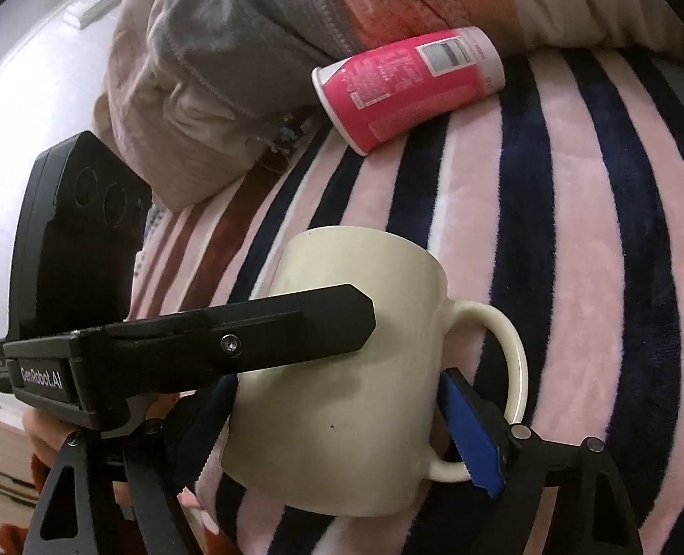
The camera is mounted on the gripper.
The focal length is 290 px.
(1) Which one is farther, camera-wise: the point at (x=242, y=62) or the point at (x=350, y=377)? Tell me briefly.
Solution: The point at (x=242, y=62) is the farther one.
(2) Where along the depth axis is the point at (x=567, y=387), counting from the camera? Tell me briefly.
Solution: Roughly 3.4 inches.
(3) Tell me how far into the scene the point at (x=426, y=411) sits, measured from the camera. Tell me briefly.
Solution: 3.8 inches from the camera.
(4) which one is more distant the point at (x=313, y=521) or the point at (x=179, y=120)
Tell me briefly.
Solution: The farther one is the point at (x=179, y=120).
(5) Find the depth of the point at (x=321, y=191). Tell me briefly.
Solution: Estimated at 9.4 inches.
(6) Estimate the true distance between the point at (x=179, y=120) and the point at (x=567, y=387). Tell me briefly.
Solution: I'd say 15.8 inches.
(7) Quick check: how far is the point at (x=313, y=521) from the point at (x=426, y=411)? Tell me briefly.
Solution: Roughly 3.9 inches in a straight line.
